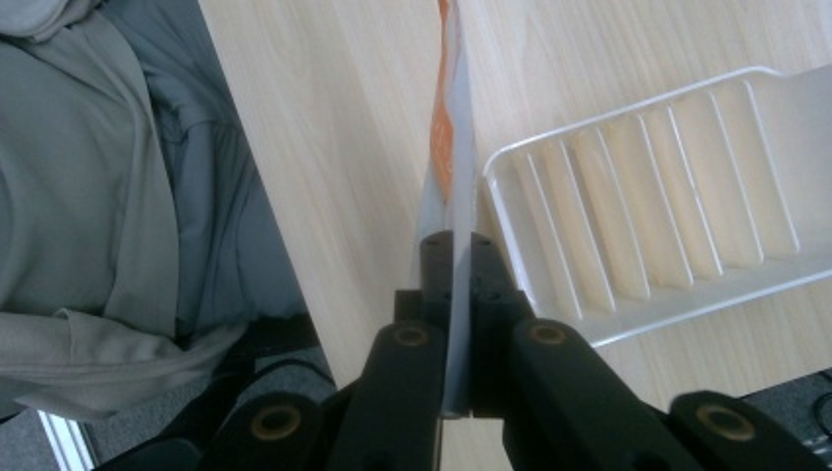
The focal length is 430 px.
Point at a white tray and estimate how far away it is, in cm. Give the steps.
Position in the image: (660, 201)
Opposite edges: (649, 100), (713, 308)
Apparent size = sqrt((713 - 649)^2 + (308 - 100)^2) = 218 px
True size: about 14.5 cm
Depth = focal length * true size / apparent size = 430 * 14.5 / 218 = 28.6 cm
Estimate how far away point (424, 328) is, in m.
0.075
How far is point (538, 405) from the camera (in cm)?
6.0
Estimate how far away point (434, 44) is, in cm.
35.7
